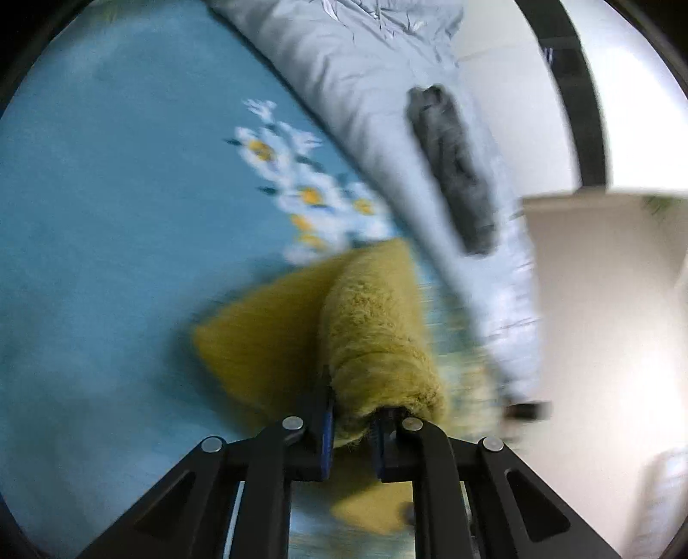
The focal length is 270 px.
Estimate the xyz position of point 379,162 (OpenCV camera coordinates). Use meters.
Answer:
(0.036, -0.157, 0.269)

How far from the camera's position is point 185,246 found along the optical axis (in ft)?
0.481

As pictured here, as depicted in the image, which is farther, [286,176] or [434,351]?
[434,351]

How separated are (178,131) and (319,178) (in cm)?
14.5

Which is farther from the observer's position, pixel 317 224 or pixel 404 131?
pixel 404 131

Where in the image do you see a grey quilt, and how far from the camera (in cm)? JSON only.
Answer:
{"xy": [365, 85], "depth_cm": 22.2}

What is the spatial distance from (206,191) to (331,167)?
142 millimetres

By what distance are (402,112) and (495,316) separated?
0.532 metres

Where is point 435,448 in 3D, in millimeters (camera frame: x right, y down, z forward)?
(25, 42, 64)

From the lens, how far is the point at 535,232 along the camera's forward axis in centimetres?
257.1

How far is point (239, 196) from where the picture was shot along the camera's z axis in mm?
178

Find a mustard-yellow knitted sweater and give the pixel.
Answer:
[374,327]

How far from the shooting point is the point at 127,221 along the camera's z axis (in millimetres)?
114

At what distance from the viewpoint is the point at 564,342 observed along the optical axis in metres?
1.797

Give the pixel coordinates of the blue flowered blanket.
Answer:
(107,215)

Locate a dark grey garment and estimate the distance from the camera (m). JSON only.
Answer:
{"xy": [456, 167], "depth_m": 0.333}

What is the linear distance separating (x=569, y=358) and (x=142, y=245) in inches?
105.84

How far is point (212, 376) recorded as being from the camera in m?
0.157

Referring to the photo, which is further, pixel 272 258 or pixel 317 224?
pixel 317 224

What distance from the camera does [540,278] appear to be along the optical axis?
2.254m

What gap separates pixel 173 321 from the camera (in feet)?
0.456
